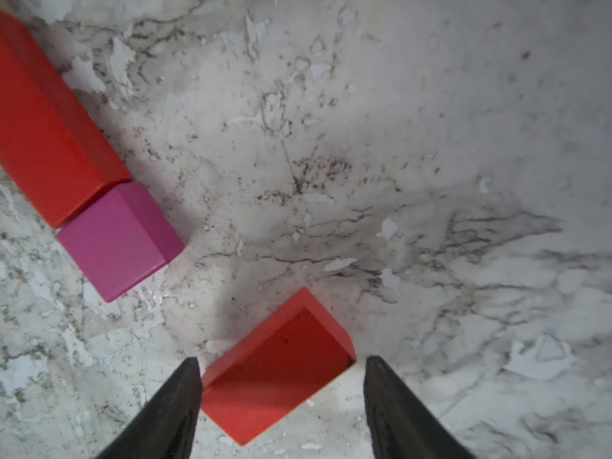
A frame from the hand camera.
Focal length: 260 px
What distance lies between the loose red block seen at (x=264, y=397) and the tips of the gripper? The loose red block seen at (x=264, y=397) is 0.013 meters away.
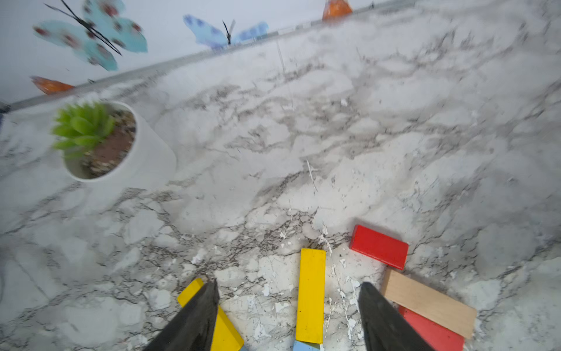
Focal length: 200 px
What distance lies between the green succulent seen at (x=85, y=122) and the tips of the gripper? The green succulent seen at (x=85, y=122) is 0.246 meters away.
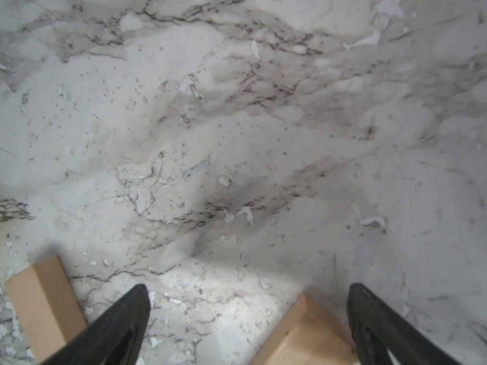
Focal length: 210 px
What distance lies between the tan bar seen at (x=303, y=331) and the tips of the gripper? The tan bar seen at (x=303, y=331) is 0.031 meters away.
